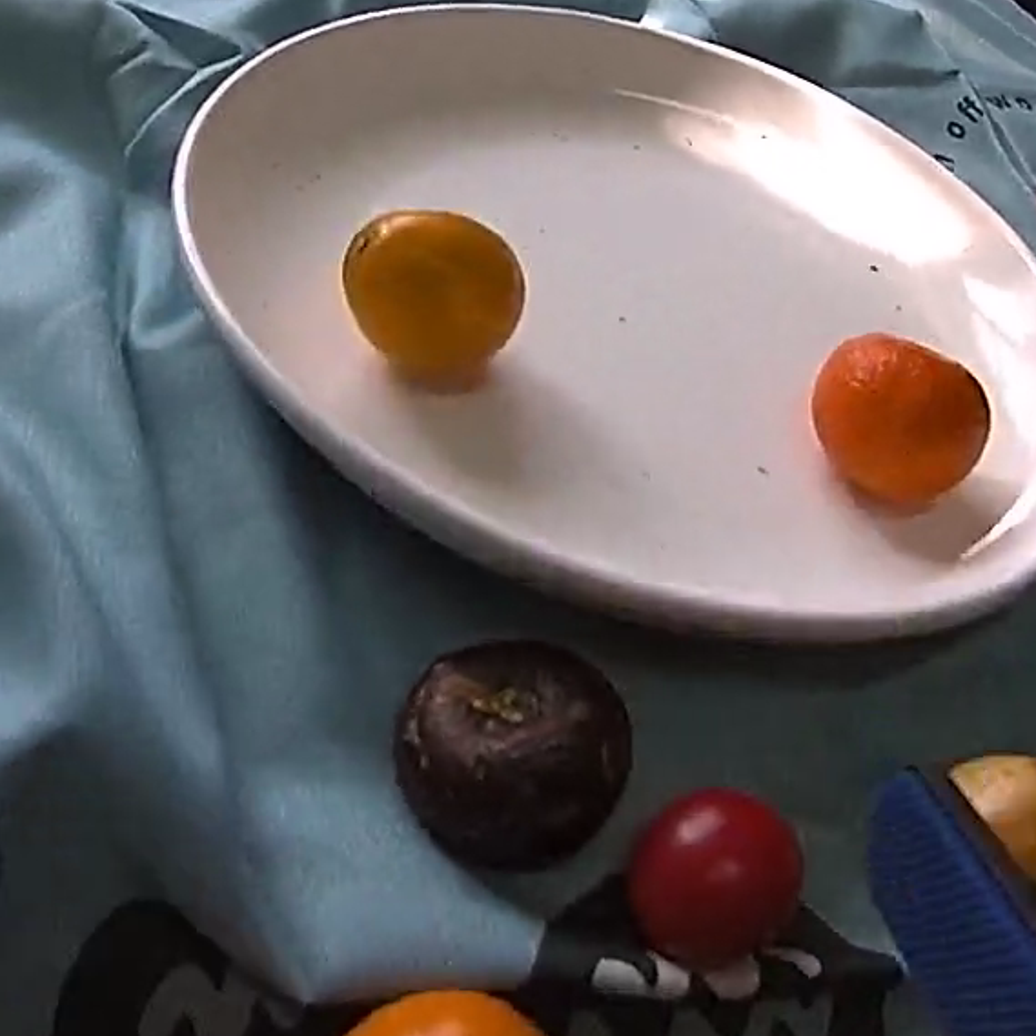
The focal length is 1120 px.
If someone pokes the left side of the yellow-orange kumquat from the camera's perspective, does it slide closer or farther with respect to the orange mandarin @ (898,417)?
a: closer
b: farther
Answer: a
Along the camera's left-right direction, which way would the yellow-orange kumquat have to move to get closer to the orange mandarin @ (898,417): right or left?
a: right
b: left
Answer: a
Zoomed in at the bottom of this image and scrolling up, which of the orange mandarin @ (898,417) or the red cherry tomato @ (716,876) comes into view first?
a: the orange mandarin
b: the red cherry tomato
Answer: b
In image coordinates where y increases downward, which object has the bigger y value: the yellow-orange kumquat or the red cherry tomato @ (716,876)?
a: the yellow-orange kumquat
b: the red cherry tomato
Answer: b
